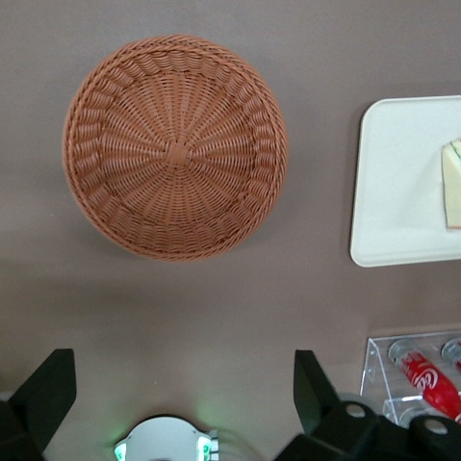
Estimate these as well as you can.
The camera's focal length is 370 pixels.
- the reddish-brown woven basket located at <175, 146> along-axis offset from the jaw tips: 15 in.
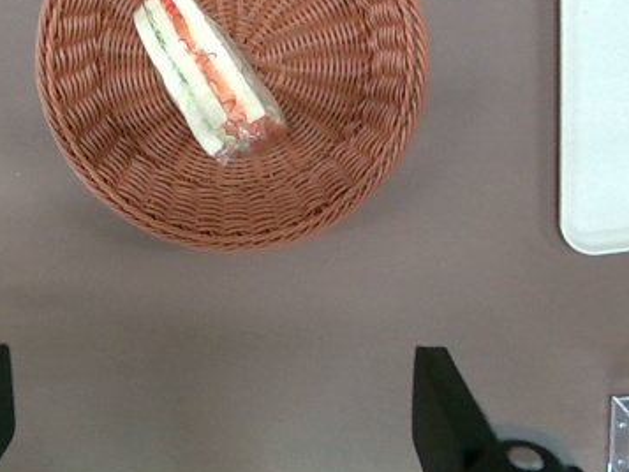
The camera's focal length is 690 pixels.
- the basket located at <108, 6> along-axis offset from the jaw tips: 16 in.
